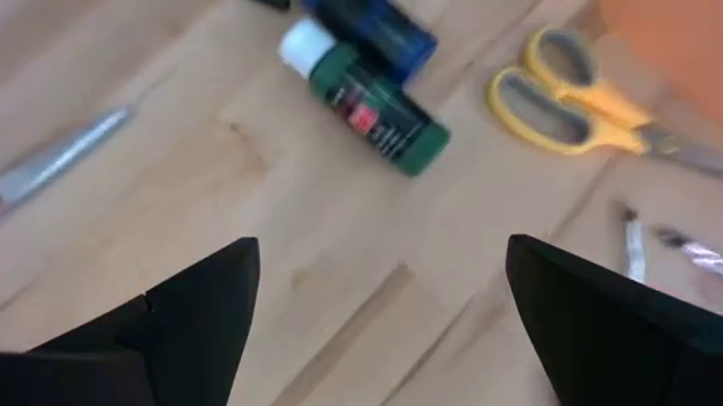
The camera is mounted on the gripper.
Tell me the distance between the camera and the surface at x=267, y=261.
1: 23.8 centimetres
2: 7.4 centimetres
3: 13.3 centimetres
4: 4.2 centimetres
1
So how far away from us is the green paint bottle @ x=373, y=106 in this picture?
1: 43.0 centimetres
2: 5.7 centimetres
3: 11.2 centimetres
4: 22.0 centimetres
4
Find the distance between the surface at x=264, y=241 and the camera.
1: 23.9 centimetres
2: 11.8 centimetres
1
